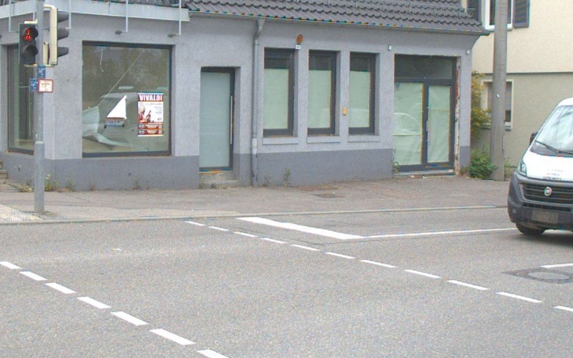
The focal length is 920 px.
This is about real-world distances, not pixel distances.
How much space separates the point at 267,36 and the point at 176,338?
1378 centimetres

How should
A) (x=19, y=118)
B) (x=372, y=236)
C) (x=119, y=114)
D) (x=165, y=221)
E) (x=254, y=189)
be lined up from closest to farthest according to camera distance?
(x=372, y=236), (x=165, y=221), (x=119, y=114), (x=254, y=189), (x=19, y=118)

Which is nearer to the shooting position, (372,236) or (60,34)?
(372,236)

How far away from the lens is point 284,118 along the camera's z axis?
2087 cm

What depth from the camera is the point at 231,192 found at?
18.9 meters

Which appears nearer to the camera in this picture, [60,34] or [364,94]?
[60,34]

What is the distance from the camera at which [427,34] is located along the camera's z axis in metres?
22.9

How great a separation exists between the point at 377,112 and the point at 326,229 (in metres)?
8.49

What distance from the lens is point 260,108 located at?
20063 millimetres

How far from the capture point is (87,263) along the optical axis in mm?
10165

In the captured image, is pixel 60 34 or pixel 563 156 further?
pixel 60 34

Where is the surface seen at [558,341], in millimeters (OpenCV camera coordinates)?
(2154, 1233, 7563)

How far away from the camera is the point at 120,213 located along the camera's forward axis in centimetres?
1488

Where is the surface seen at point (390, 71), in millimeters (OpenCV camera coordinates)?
(2494, -2472, 22463)

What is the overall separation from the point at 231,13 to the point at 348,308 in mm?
11752

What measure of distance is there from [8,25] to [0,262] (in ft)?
32.2

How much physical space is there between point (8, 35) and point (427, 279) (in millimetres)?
12020

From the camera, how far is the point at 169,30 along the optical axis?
1850 centimetres

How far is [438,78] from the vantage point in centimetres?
2384

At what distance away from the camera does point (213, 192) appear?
1874 centimetres

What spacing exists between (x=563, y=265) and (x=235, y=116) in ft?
32.1

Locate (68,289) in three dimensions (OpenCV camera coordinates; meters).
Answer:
(-2.04, 0.99, 8.52)

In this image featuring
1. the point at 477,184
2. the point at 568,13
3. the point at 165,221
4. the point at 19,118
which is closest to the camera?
the point at 165,221
